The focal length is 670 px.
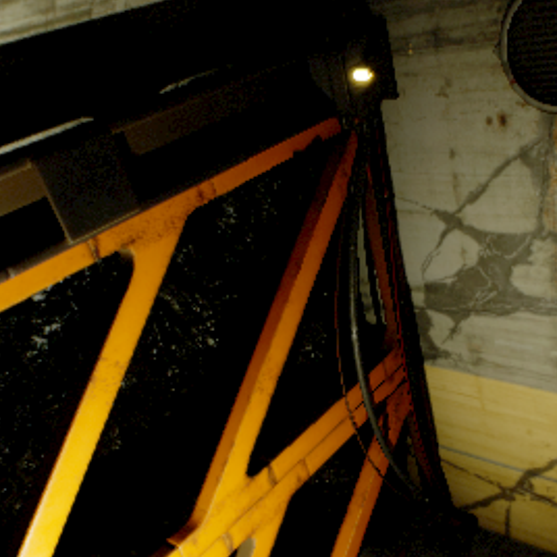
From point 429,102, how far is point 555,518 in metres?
4.07

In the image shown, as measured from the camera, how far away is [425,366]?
6.35 metres

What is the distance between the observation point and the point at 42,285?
365 cm

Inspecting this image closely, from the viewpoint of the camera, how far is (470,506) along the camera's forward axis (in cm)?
682

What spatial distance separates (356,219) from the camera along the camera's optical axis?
17.3 feet

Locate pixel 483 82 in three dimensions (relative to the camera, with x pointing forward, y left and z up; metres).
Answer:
(4.73, -1.44, 1.31)

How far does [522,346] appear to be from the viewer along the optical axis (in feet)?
17.8

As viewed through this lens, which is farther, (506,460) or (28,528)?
(506,460)

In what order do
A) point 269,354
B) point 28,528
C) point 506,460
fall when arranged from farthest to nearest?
point 506,460 → point 269,354 → point 28,528

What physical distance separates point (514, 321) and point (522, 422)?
1088 mm

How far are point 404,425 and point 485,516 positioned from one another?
1360mm

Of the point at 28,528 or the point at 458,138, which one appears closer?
the point at 28,528

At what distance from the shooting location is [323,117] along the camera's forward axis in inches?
195

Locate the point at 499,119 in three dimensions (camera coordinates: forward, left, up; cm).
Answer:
(475, -157, 108)

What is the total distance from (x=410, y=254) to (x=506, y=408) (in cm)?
168

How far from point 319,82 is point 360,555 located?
4.96m

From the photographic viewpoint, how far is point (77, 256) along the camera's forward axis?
12.4ft

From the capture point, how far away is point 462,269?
5527 millimetres

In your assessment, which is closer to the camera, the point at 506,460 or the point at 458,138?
the point at 458,138

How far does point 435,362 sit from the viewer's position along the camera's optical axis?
20.4 feet

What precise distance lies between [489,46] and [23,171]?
301 centimetres

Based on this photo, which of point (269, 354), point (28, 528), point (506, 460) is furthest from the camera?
point (506, 460)

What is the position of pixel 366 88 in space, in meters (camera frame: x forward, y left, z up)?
(5.05, -0.67, 1.33)
